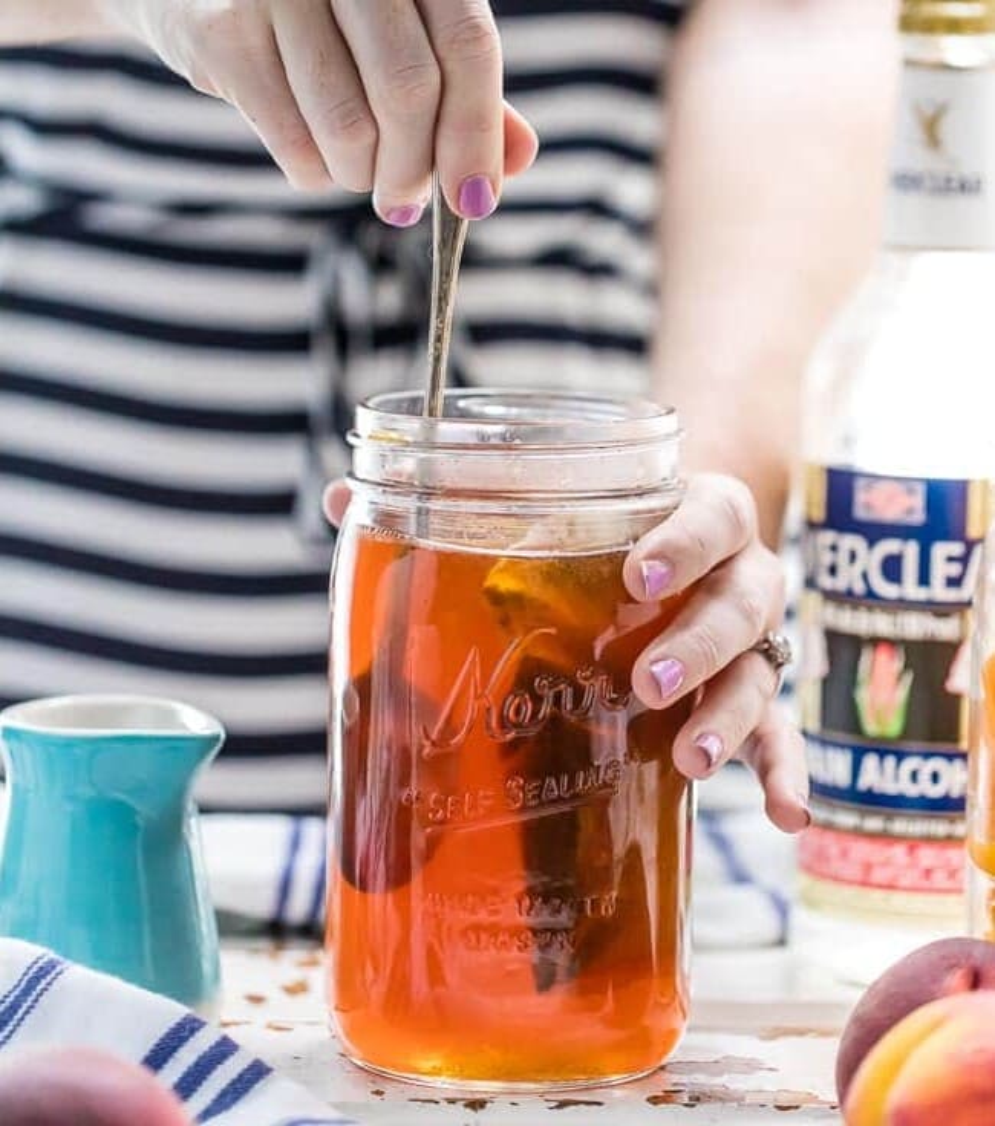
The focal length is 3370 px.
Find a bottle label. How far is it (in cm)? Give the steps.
Pixel: (888, 675)
Edge pixels: (885, 889), (891, 479)
Span in pixels = √((891 - 885)² + (889 - 479)²) = 410 px
Physical span ≈ 11.5 cm
Depth = focal length · physical span / span in pixels = 3370 · 11.5 / 410 = 94.5 cm
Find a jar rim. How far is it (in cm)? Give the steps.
Pixel: (515, 421)
Edge pixels: (355, 418), (677, 421)
Span in pixels = √((677 - 355)² + (421 - 418)²) = 322 px
Physical span ≈ 8.4 cm
Depth = focal length · physical span / span in pixels = 3370 · 8.4 / 322 = 87.9 cm
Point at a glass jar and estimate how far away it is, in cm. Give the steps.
Pixel: (505, 745)
Edge pixels: (499, 397), (505, 1088)
Span in pixels = √((505 - 499)² + (1088 - 397)²) = 691 px
Physical span ≈ 17.2 cm
Depth = focal length · physical span / span in pixels = 3370 · 17.2 / 691 = 83.9 cm
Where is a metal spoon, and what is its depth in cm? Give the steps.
Pixel: (441, 294)
Edge pixels: (435, 416), (438, 178)
Span in pixels = √((438 - 435)² + (416 - 178)²) = 238 px
Physical span ≈ 6.0 cm
Depth = focal length · physical span / span in pixels = 3370 · 6.0 / 238 = 85.0 cm
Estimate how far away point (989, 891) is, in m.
0.881
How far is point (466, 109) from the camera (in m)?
0.836
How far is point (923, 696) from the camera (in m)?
0.941
